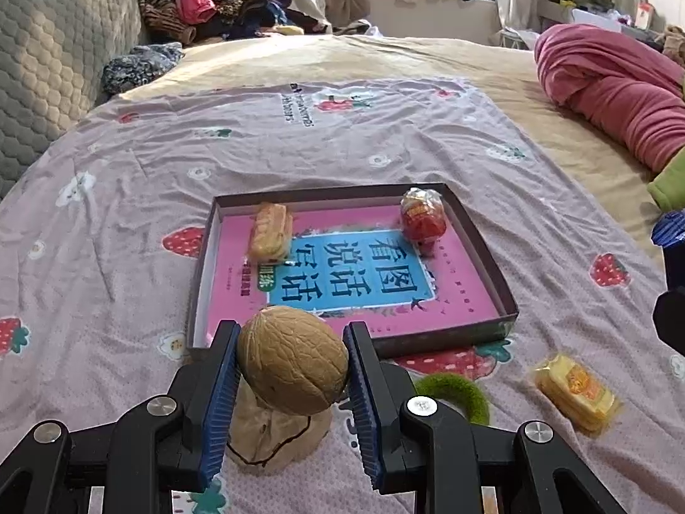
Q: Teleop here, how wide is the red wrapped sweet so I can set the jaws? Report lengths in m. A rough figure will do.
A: around 0.05 metres
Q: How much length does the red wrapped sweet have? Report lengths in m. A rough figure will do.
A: around 0.08 metres
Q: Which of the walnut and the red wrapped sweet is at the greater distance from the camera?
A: the red wrapped sweet
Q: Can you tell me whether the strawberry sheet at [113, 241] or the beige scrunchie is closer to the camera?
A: the beige scrunchie
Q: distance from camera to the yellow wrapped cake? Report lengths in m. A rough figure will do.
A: around 0.24 metres
